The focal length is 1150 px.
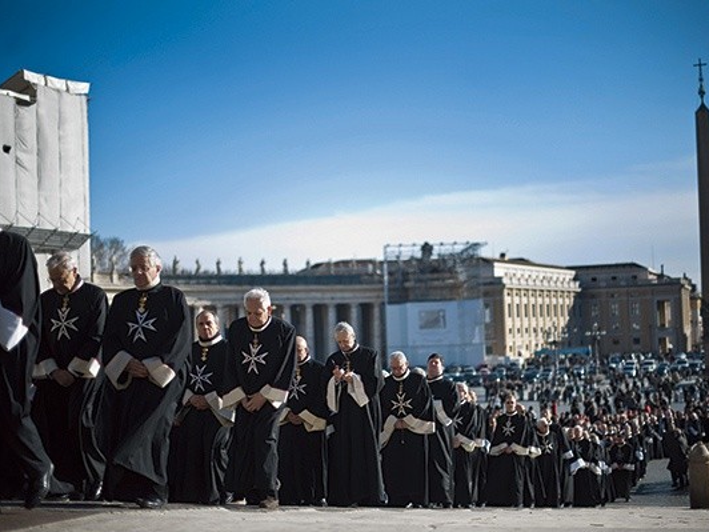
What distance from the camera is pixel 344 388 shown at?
1228 cm

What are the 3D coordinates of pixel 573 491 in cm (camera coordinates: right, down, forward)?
(382, 393, 2002)

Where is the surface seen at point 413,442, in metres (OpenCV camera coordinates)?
(0.70, 2.07, 13.52)

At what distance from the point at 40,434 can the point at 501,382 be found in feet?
184

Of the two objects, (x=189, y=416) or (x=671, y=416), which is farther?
(x=671, y=416)

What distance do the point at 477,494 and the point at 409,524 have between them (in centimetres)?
907

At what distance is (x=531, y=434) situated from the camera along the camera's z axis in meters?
17.6

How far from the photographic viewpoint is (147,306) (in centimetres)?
931

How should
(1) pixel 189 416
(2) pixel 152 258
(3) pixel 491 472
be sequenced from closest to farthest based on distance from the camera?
1. (2) pixel 152 258
2. (1) pixel 189 416
3. (3) pixel 491 472

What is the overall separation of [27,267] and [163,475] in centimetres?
206

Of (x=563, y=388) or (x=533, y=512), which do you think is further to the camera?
(x=563, y=388)

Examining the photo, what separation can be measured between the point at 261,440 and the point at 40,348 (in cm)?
202

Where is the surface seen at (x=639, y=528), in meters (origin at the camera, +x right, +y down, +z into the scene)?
(2.05, 1.89, 8.26)

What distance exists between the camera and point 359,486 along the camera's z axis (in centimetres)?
1209

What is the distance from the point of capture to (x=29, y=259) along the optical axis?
7965 mm

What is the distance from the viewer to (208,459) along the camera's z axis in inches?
432

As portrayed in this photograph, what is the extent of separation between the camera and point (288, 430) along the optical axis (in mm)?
12391

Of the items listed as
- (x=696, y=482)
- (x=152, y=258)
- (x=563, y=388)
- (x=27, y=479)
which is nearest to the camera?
(x=27, y=479)

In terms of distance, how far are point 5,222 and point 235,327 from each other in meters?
25.8

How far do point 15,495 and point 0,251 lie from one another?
5.68ft

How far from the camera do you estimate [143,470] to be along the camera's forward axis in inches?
344

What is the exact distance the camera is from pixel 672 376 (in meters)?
66.5

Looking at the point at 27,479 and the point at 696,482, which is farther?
the point at 696,482
